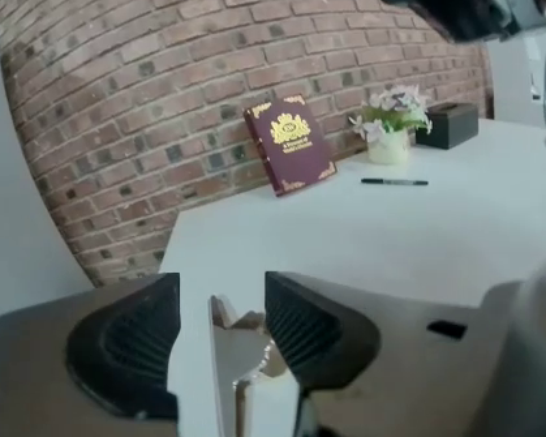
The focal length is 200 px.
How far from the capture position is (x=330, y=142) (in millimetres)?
569

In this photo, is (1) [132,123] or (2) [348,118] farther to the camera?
(2) [348,118]

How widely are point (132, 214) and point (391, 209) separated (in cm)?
63.0

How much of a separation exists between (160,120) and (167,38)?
219 millimetres

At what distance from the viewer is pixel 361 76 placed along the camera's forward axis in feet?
1.662

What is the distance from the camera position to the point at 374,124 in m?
0.414

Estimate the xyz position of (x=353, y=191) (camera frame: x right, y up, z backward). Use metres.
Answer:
(0.174, 0.053, -0.423)

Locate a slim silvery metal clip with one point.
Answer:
(228,388)

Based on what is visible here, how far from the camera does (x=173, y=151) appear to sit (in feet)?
1.445

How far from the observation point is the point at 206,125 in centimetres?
43.7

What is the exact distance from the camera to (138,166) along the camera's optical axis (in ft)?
1.395

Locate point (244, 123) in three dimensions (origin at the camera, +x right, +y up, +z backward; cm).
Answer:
(-6.7, 24.6, -46.5)

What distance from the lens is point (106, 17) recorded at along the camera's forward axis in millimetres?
203

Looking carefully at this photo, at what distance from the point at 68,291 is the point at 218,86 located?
711 millimetres

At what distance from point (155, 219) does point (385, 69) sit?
34.75 inches

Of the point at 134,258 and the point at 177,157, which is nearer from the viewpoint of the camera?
the point at 177,157

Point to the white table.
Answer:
(425, 243)

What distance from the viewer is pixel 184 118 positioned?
409 mm

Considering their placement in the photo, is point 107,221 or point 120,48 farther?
point 107,221
